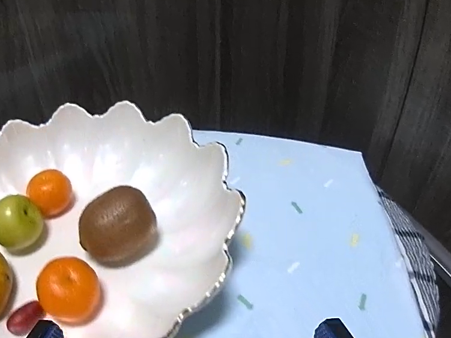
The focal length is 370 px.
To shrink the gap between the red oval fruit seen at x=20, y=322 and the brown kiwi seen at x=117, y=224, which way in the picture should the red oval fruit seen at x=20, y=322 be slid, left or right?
right

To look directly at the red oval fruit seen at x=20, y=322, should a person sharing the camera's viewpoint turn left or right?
left

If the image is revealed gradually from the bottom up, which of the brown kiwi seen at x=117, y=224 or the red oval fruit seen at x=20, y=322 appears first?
the red oval fruit

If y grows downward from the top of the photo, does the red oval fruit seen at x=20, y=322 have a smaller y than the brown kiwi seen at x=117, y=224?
no

